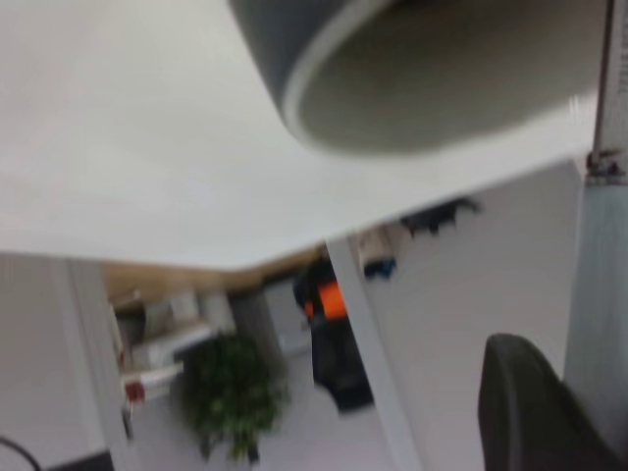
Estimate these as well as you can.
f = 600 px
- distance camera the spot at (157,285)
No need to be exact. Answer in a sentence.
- The camera is 5.8m from the spot at (157,285).
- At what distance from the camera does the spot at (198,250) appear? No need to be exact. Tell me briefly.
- Close to 0.6m.
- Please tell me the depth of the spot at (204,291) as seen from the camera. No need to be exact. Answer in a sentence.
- I'd say 6.8m.
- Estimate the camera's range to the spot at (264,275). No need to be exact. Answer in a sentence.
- The depth is 6.8m.
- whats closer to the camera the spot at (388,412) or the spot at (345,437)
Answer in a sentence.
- The spot at (388,412) is closer to the camera.
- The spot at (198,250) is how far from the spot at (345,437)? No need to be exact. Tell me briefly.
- Around 6.8m, point to point.
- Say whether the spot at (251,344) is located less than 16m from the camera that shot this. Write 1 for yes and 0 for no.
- 1
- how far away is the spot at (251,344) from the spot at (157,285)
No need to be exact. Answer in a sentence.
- It comes to 1.9m.
